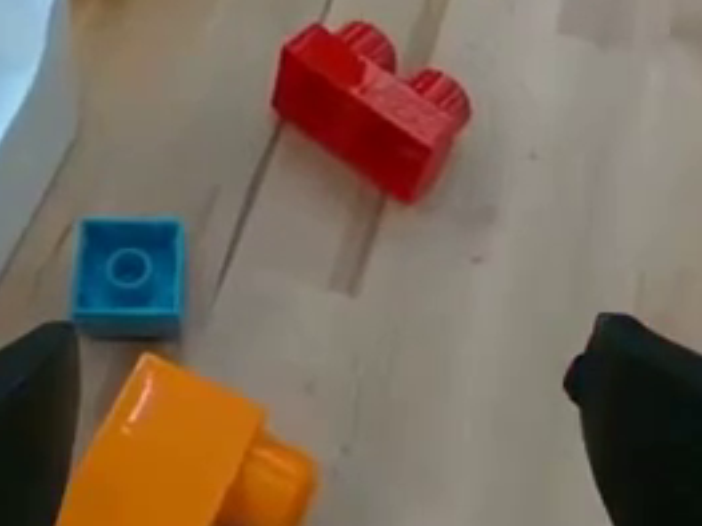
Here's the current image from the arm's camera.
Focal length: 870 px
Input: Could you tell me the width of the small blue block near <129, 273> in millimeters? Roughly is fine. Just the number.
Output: 34
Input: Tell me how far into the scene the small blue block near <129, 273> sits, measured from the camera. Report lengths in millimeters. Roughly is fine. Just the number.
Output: 266
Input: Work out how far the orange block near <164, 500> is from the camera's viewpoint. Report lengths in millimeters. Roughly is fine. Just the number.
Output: 221
